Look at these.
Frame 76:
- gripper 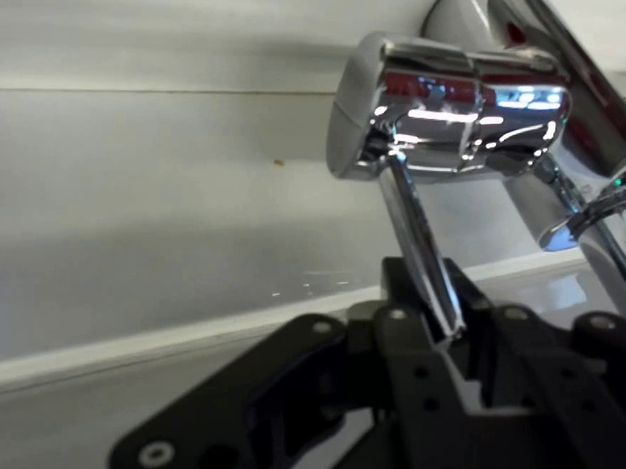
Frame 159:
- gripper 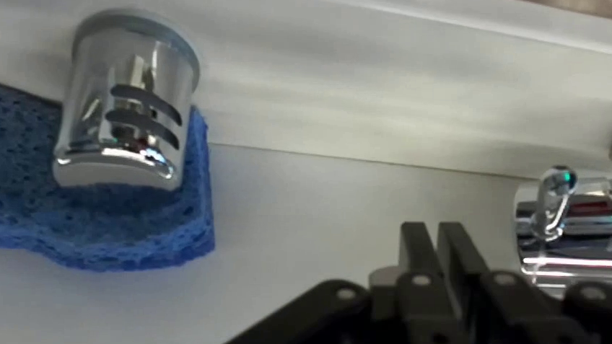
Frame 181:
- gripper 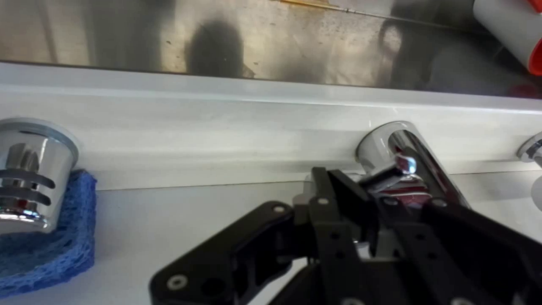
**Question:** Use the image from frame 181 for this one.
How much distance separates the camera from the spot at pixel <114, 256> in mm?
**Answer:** 195 millimetres.

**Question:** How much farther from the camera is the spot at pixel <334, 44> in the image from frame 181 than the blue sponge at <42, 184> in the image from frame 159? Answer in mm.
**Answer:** 103 millimetres.

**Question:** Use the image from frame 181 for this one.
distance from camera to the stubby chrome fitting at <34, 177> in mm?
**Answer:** 153 millimetres.

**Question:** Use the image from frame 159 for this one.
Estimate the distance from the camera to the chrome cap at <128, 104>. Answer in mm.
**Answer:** 170 millimetres.

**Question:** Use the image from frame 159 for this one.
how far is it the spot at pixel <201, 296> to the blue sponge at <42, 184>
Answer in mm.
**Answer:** 70 millimetres.

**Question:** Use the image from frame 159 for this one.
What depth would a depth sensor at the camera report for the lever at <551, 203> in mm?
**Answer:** 199 millimetres.

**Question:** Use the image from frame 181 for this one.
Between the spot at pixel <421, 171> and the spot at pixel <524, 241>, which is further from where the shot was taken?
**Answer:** The spot at pixel <421, 171>.

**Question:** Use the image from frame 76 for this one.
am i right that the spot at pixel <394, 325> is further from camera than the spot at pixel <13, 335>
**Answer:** Nope.

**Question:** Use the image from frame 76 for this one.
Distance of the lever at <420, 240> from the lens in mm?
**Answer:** 149 millimetres.

